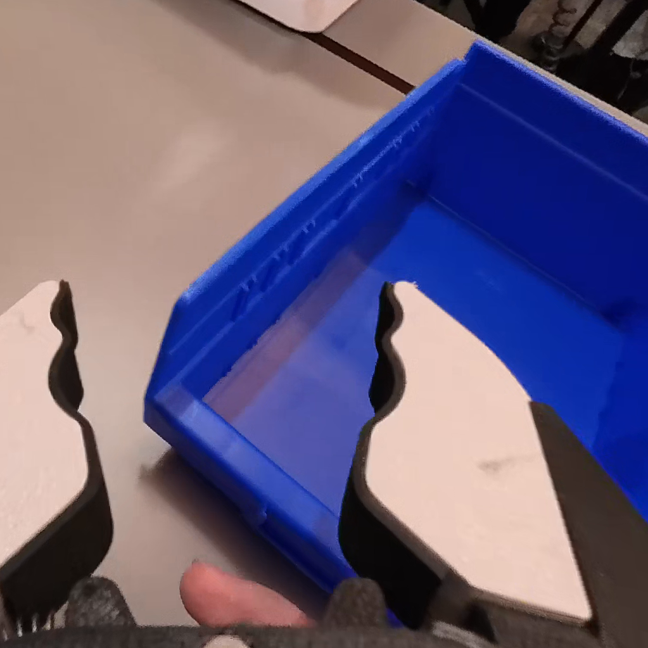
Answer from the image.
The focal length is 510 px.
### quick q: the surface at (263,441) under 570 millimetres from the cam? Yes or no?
yes

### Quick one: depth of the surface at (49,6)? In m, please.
around 0.373 metres

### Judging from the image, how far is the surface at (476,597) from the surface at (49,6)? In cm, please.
around 48.8 centimetres

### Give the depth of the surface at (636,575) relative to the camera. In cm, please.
around 7.1 centimetres

